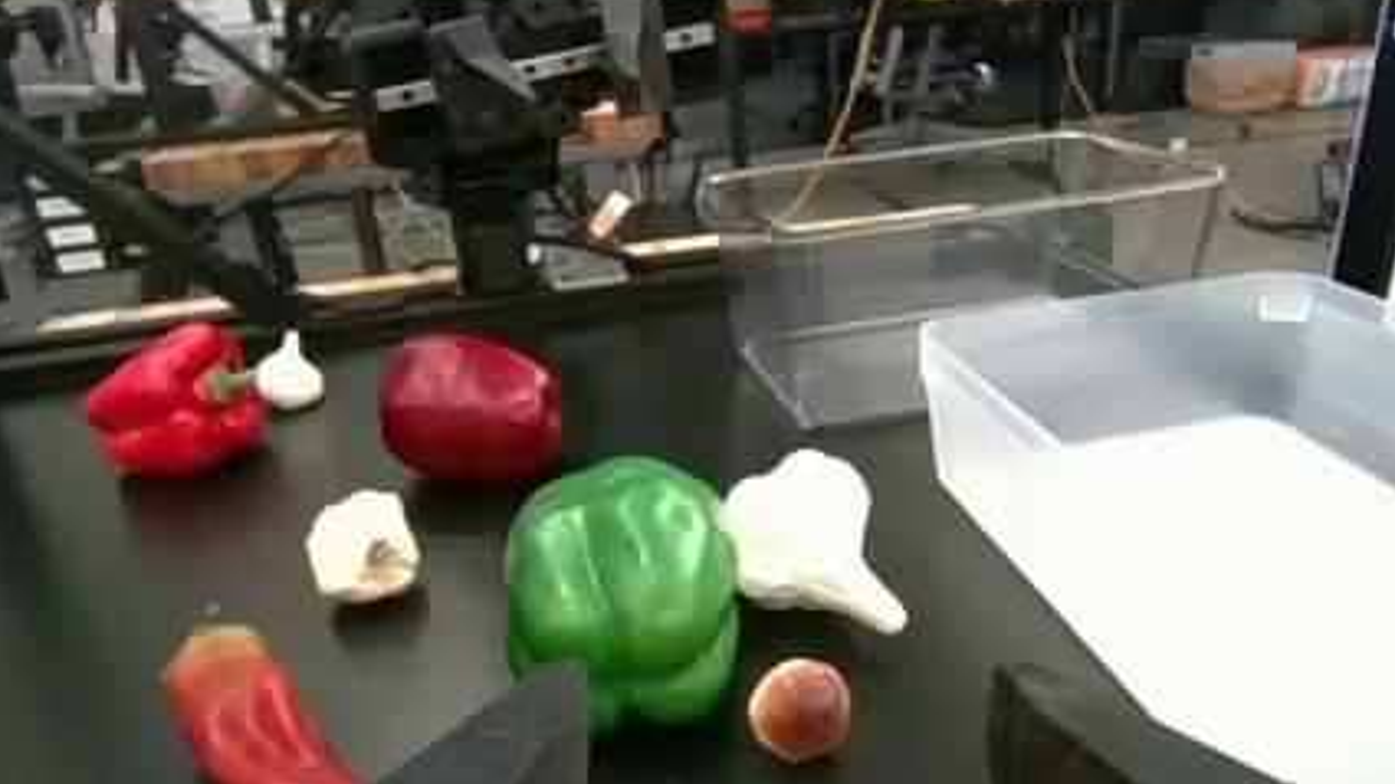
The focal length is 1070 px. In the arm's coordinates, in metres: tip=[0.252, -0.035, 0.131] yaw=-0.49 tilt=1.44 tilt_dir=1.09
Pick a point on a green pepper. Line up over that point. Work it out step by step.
Green pepper: at (622, 546)
Spot straight below the gripper: below the picture
Error right in the picture ~ -0.043 m
Error up in the picture ~ 0.187 m
Picture right, in the arm's axes = (cos(yaw), sin(yaw)) = (cos(-0.49), sin(-0.49)) = (0.882, -0.471)
Picture up, in the arm's axes = (-sin(yaw), cos(yaw)) = (0.471, 0.882)
Move = error right * picture right + error up * picture up = -0.043 * (0.882, -0.471) + 0.187 * (0.471, 0.882) = (0.050, 0.185) m
Goal = tip + move = (0.252, -0.035) + (0.050, 0.185) = (0.302, 0.150) m
Distance to move = sqrt(0.050**2 + 0.185**2) = 0.192 m
Lined up before moving (within 0.02 m)? 0.192 >= 0.02, so no
